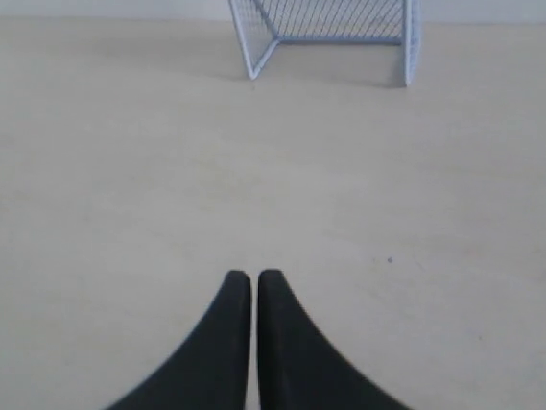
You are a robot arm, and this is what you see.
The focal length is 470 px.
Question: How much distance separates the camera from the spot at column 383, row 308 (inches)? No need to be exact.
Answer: 15 inches

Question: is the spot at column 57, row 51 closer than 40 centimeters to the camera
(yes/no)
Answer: no

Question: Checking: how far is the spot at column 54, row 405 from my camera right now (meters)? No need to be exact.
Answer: 0.38 meters

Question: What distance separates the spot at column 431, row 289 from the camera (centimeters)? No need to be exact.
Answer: 38 centimeters

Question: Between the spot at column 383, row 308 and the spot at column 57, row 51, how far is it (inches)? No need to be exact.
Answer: 28 inches

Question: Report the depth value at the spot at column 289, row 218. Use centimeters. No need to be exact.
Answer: 46 centimeters

